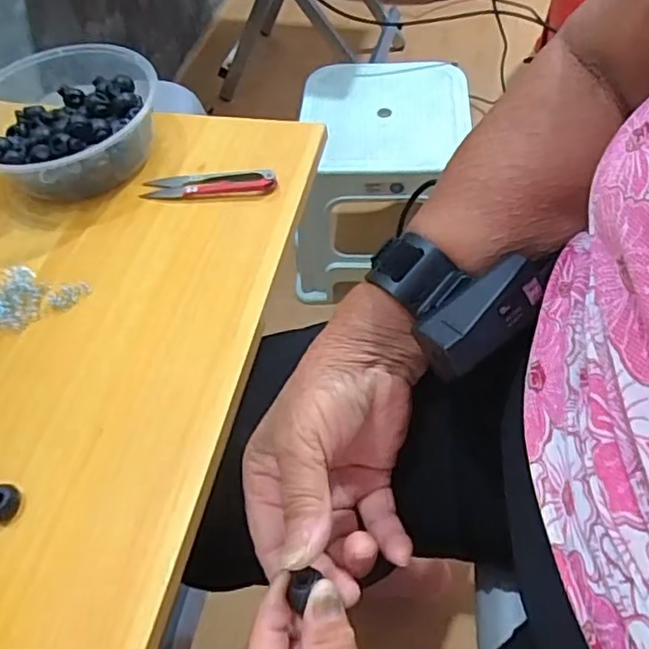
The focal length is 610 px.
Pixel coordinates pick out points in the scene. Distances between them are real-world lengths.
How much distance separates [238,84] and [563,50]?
1162mm

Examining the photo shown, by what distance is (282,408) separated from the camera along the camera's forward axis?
0.325 metres

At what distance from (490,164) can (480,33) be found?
118.0 cm

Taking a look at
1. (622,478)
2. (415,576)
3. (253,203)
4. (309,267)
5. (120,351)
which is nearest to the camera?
(622,478)

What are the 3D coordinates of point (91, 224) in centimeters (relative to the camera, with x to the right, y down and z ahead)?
(-17.0, -7.7, 46.3)

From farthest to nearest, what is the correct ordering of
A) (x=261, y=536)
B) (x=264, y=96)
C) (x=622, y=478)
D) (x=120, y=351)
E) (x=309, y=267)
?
(x=264, y=96) > (x=309, y=267) > (x=120, y=351) > (x=261, y=536) > (x=622, y=478)

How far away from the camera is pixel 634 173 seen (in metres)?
0.192

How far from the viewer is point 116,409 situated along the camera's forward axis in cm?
39.2

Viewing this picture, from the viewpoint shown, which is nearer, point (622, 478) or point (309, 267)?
point (622, 478)

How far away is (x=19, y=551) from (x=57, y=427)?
0.067 meters

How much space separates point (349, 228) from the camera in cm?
90.2

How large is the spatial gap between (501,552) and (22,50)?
3.213 ft

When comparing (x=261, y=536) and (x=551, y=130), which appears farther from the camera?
(x=261, y=536)

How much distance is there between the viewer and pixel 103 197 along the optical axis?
0.479m

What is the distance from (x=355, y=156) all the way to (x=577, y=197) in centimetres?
52.7

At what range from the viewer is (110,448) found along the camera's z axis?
0.378m

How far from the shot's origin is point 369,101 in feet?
2.821

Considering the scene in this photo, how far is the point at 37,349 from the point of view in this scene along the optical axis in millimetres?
413

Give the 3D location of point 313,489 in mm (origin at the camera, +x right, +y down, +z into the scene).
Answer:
(-3, 74, 305)

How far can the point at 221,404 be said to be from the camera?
387 millimetres

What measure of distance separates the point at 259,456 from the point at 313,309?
0.680m

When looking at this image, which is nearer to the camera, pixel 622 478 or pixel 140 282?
pixel 622 478

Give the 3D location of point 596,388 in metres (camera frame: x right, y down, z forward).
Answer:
(0.107, 0.024, 0.237)
